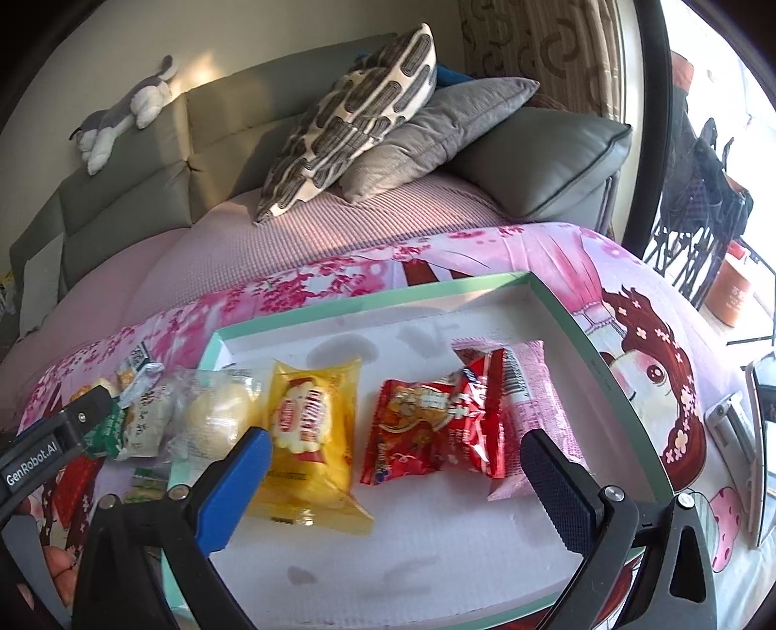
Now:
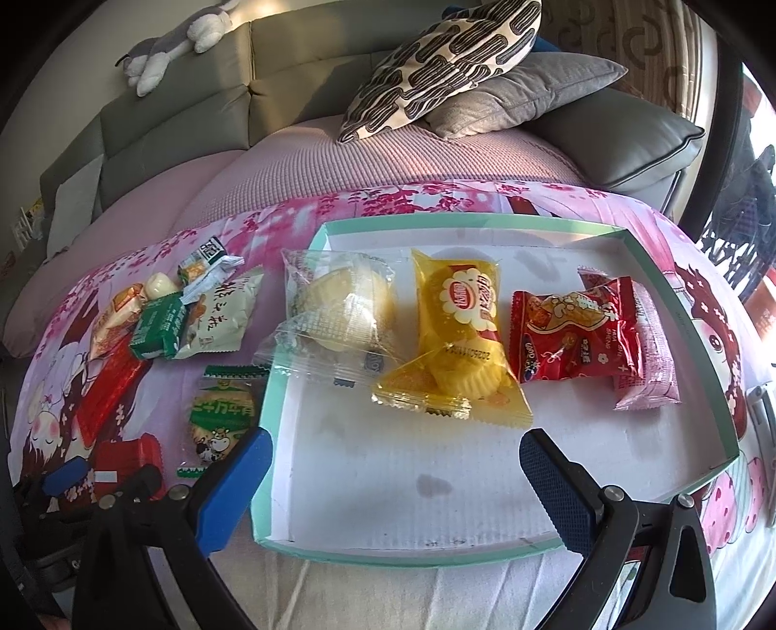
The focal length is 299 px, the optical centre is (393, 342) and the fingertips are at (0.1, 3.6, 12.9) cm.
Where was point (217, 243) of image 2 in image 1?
[143, 349]
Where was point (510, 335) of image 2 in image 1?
[370, 433]
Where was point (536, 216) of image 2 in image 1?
[419, 286]
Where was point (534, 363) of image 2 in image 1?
[384, 466]
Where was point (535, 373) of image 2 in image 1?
[387, 474]
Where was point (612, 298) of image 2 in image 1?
[469, 386]
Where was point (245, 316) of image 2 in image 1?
[161, 424]
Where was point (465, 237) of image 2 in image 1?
[345, 323]
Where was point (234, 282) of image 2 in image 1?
[153, 391]
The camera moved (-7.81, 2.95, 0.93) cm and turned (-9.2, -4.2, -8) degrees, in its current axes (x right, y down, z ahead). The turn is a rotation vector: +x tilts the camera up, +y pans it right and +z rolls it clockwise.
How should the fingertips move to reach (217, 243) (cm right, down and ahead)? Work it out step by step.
Same point in image 1: (143, 349)
Lens distortion: too large to triangulate
Depth ≈ 25.0 cm
Right of the camera ≈ -17.6 cm
Down from the camera ≈ -9.9 cm
From the fingertips = (right, down, depth) - fingertips = (-17.6, -9.9, 25.0) - (0.1, 3.6, 12.9) = (-17.7, -13.5, 12.1) cm
Would the fingertips close on that exact spot? no
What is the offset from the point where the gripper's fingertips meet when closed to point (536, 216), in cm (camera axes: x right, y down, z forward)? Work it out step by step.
Same point in image 1: (419, 286)
Lens distortion: too large to triangulate
Depth ≈ 22.0 cm
Right of the camera ≈ 12.3 cm
Down from the camera ≈ -10.8 cm
From the fingertips = (right, down, depth) - fingertips = (12.3, -10.8, 22.0) - (0.1, 3.6, 12.9) = (12.2, -14.4, 9.1) cm
Would the fingertips close on that exact spot? no
